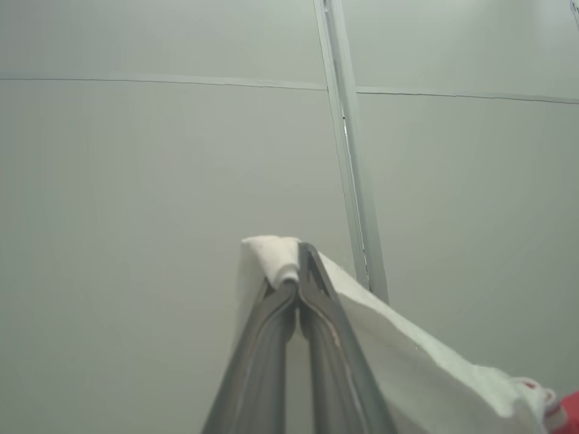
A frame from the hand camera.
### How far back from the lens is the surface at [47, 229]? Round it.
20 inches

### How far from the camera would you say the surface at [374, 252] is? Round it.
23 inches

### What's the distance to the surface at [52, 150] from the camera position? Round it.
21 inches

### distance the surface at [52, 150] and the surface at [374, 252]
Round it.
25 inches

